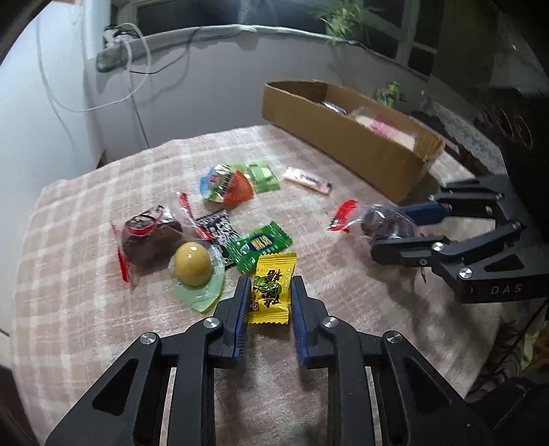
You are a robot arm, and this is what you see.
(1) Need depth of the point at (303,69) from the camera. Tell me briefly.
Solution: Looks like 56.1 cm.
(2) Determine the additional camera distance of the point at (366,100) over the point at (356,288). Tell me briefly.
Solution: By about 15.7 cm.
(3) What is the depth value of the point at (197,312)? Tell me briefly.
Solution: Roughly 11.6 cm from the viewpoint.
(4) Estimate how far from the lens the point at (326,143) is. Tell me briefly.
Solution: About 23.2 cm.
